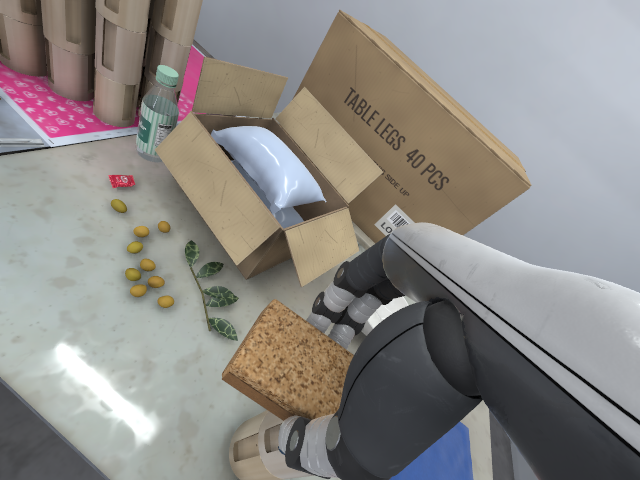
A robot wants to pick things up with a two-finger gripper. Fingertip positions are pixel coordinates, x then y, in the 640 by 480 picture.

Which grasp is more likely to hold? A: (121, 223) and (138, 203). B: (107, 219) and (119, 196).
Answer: B

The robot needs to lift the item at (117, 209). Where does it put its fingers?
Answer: [[99, 203], [136, 213]]

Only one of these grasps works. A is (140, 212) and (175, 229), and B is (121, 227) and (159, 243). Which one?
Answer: B

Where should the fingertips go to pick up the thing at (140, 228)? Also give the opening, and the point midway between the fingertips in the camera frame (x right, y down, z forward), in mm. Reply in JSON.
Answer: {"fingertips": [[130, 225], [151, 243]], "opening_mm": 45, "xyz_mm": [-294, -9, 460]}

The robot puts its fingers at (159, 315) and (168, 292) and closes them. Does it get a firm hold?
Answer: Yes

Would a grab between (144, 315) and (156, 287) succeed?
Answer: No

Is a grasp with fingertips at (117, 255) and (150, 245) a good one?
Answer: Yes

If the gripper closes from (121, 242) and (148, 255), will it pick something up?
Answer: Yes

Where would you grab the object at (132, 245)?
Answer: [[125, 241], [144, 257]]

